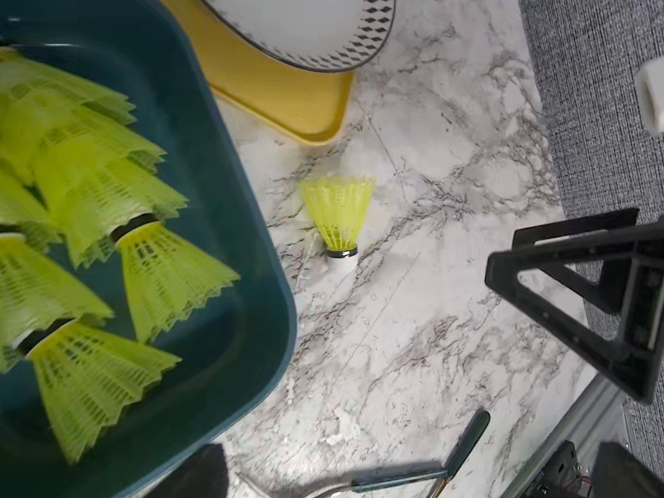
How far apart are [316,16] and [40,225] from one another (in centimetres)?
25.9

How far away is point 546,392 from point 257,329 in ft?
1.423

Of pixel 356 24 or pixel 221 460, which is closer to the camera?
pixel 221 460

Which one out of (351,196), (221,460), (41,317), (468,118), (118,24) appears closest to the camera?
(221,460)

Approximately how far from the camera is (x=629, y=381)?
126mm

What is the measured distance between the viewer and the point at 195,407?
10.34 inches

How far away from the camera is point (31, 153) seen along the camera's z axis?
8.64 inches

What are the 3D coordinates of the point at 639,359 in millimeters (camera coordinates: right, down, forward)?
(111, 38, 124)

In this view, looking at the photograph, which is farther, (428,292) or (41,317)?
(428,292)

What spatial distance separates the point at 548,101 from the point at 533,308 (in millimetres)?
619

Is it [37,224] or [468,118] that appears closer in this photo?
[37,224]

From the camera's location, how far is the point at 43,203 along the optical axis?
0.753 feet

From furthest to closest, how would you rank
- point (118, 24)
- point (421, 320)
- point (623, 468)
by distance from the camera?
1. point (421, 320)
2. point (118, 24)
3. point (623, 468)

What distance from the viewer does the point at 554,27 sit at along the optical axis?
0.582m

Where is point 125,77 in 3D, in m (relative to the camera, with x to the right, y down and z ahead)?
(-0.128, -0.103, 0.274)

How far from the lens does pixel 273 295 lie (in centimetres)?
26.2

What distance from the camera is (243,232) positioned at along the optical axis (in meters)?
0.262

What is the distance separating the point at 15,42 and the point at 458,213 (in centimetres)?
38.1

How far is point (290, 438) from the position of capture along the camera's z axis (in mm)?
320

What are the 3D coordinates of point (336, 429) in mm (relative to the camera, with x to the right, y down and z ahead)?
(7, 145, 340)

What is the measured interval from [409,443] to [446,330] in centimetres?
11.4

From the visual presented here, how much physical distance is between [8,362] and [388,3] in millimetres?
369

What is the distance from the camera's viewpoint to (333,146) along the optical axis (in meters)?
0.361
